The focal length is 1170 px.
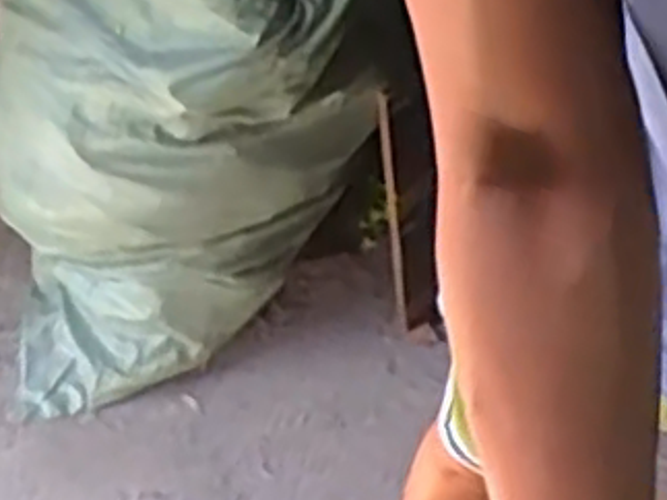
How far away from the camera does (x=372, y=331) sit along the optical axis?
1498mm

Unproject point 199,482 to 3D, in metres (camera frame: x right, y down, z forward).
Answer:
(-0.156, 0.270, 1.355)

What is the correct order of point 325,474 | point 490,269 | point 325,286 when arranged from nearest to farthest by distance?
point 490,269, point 325,474, point 325,286

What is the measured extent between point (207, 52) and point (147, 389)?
50.1 cm

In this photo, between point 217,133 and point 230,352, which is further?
point 230,352

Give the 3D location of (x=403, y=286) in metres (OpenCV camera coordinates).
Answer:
(0.085, 0.044, 1.427)

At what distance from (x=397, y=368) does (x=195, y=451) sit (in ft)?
0.91

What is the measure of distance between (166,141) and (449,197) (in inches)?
29.16

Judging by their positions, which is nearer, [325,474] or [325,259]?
[325,474]

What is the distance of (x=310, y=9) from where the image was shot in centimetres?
104.6

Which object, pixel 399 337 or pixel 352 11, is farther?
pixel 399 337

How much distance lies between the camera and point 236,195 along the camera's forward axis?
1178 millimetres

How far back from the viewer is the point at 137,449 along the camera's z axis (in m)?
1.37

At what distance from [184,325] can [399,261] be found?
266 millimetres

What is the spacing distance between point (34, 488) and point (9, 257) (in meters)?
0.31

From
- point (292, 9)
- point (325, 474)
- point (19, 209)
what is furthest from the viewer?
point (325, 474)

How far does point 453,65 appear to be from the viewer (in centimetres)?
37.2

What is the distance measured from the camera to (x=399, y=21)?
117.6 centimetres

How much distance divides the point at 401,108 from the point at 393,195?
110 millimetres

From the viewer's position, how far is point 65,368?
139.8 centimetres

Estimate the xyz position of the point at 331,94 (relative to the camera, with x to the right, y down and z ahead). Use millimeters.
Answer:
(-2, -152, 1146)

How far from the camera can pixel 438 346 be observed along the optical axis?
1489 millimetres

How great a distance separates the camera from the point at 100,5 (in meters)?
1.10
